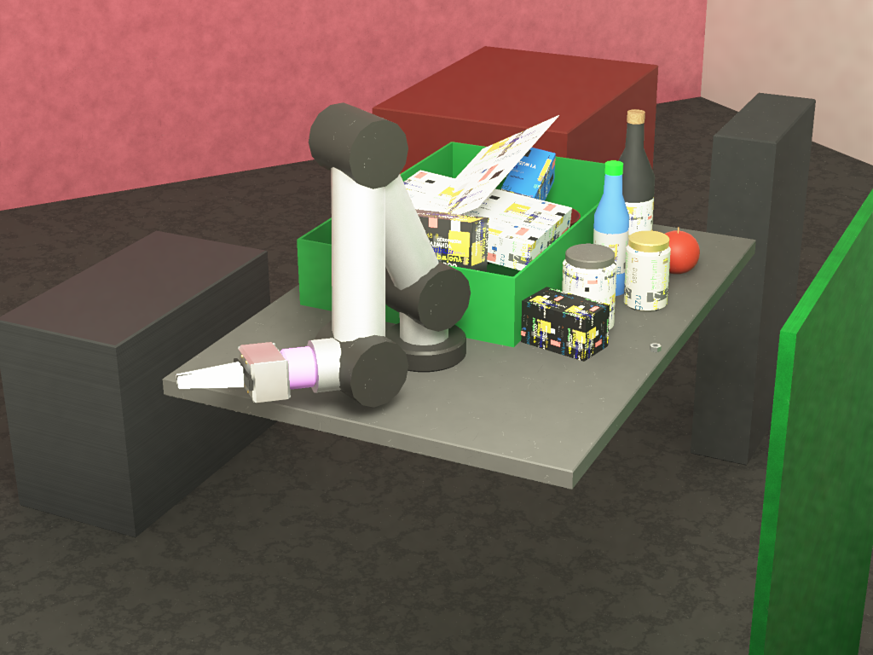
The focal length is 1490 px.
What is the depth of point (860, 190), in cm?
579.5
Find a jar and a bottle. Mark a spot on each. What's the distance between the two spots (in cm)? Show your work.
Jar: at (647, 271), depth ≈ 249.1 cm
Bottle: at (613, 220), depth ≈ 253.2 cm
Gap in the image plane ≈ 10.2 cm
Depth gap = 253.2 - 249.1 = 4.1 cm
Total distance = √(gap in the image plane² + depth gap²) = √(10.2² + 4.1²) = 11.0 cm
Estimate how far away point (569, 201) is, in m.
2.93
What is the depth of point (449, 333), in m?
2.37
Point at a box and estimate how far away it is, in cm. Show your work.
Position in the image: (565, 323)
Edges: (522, 312), (608, 336)
Apparent size = √((608 - 522)² + (336 - 312)²) = 89 px
Actual size ≈ 14.3 cm
Depth = focal length · actual size / apparent size = 1490 · 14.3 / 89 = 239.4 cm
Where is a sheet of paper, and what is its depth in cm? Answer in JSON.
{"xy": [492, 168], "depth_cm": 267.9}
